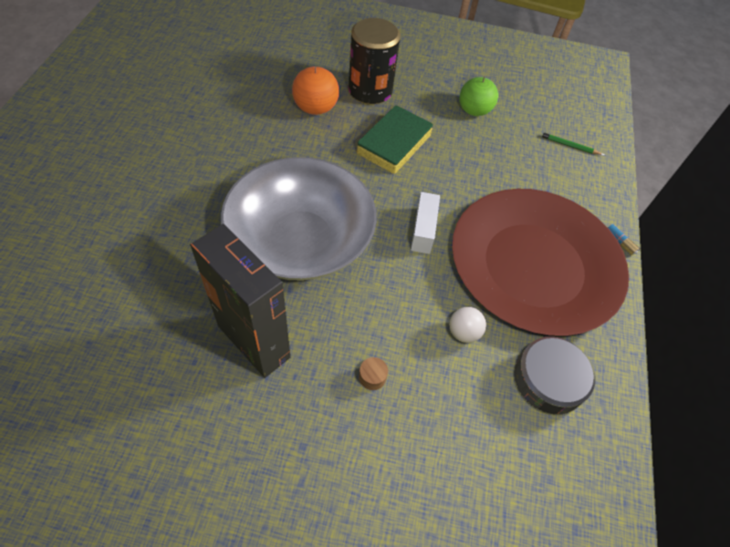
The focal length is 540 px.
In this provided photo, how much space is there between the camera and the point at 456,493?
564 millimetres

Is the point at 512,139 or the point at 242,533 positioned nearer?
the point at 242,533

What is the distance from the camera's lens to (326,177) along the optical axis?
0.747 meters

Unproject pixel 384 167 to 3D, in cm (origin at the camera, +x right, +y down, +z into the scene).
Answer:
(2.9, -15.8, 80.0)

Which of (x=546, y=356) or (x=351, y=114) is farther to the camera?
(x=351, y=114)

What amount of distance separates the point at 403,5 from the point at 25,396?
258.5 cm

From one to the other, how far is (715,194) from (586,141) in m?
0.356

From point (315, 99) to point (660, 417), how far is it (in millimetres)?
868

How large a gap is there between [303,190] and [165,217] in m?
0.189

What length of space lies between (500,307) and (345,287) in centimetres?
19.6

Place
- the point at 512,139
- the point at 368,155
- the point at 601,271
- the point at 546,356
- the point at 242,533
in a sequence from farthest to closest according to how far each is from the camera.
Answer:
the point at 512,139, the point at 368,155, the point at 601,271, the point at 546,356, the point at 242,533

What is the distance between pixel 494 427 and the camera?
60.5 cm

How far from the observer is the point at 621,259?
71.6 cm

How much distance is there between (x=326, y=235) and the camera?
0.726 m

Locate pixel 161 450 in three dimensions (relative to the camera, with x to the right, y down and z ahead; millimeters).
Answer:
(-213, 186, 566)

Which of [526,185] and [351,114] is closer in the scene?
[526,185]

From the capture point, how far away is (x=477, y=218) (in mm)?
745

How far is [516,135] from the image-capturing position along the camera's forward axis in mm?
866

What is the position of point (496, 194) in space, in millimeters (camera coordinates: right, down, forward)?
(186, -111, 762)

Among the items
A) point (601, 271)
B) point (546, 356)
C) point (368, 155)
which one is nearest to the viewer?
point (546, 356)

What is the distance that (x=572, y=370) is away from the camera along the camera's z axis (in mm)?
611

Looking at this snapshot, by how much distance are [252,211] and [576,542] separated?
0.540m

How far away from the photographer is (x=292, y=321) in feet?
2.159
